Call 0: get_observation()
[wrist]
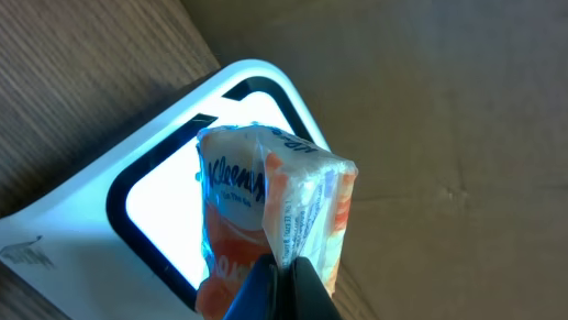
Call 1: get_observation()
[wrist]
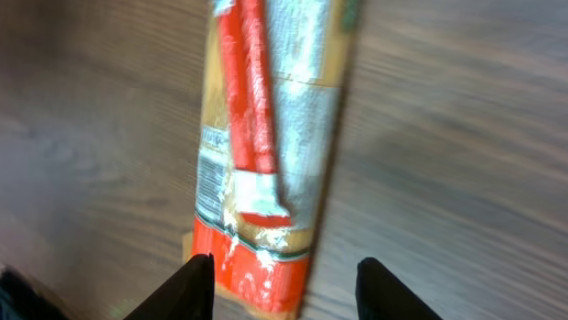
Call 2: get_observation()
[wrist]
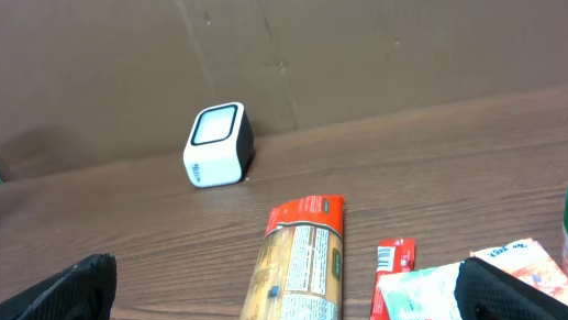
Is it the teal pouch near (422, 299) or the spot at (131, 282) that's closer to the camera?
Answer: The teal pouch near (422, 299)
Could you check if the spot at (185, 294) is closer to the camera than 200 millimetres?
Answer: No
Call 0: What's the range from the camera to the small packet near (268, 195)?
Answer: 89 millimetres
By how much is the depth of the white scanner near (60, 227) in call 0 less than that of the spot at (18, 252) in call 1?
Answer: 311 millimetres
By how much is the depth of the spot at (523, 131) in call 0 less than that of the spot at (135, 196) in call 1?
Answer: 123 millimetres
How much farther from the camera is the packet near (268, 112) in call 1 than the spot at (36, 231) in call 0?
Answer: 64 millimetres
